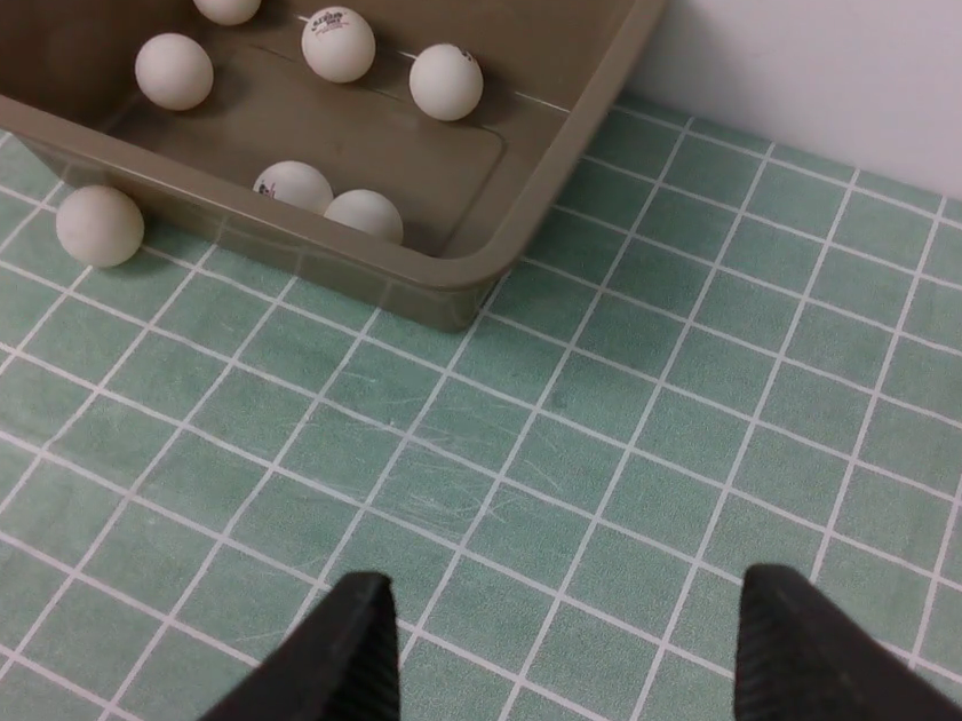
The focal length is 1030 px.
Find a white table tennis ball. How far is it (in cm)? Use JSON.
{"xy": [338, 41], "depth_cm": 58.5}
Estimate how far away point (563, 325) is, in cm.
52.7
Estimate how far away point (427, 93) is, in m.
0.578
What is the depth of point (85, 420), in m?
0.491
